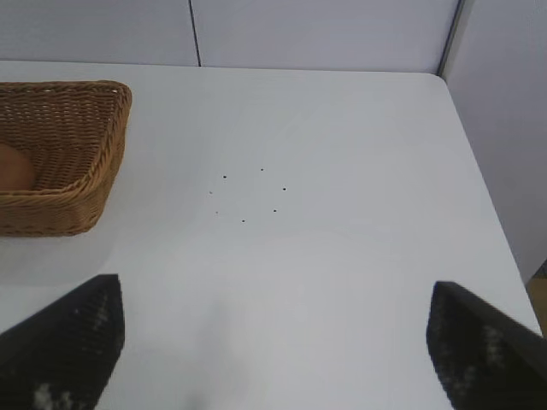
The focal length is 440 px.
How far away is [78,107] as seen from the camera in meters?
0.520

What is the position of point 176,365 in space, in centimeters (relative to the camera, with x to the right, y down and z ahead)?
(-8.1, 13.8, 35.8)

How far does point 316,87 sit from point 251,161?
19.7cm

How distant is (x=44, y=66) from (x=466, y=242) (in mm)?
678

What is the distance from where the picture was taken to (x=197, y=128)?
593 mm

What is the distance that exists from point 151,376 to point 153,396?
0.017 m

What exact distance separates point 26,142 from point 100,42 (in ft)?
0.774

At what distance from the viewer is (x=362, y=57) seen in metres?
0.686

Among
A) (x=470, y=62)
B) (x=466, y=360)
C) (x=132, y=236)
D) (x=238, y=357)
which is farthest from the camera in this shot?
(x=470, y=62)

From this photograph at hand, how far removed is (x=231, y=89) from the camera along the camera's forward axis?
66.6 centimetres

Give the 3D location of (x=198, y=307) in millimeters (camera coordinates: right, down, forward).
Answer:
(-70, 102, 396)

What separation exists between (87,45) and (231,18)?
9.42 inches

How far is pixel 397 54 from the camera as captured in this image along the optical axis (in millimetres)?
679

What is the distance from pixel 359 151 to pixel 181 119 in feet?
0.814

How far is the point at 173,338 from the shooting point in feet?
1.229

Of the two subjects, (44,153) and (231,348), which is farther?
(44,153)

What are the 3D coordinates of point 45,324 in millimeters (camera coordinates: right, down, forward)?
(-46, 26, 89)

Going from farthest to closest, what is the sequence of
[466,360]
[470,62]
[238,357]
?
[470,62] > [238,357] > [466,360]

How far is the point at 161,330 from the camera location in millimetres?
381

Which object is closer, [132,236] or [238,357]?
[238,357]

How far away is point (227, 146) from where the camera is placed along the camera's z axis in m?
0.566

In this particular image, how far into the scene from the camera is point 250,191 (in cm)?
50.4

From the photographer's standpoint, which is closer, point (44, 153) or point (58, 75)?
point (44, 153)
